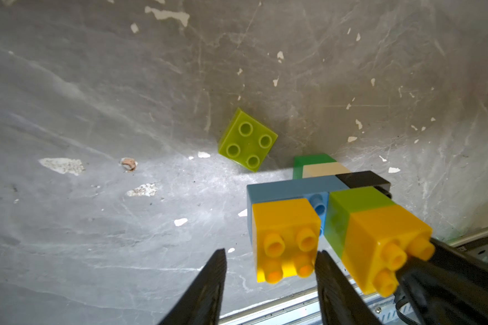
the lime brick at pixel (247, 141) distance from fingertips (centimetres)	7.1
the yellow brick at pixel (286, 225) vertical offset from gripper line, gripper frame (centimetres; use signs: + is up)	2.2
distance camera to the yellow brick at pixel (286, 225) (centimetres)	8.7
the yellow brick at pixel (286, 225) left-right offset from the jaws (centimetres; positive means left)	-0.8
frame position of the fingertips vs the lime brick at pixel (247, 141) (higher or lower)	lower
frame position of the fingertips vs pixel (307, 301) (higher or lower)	higher
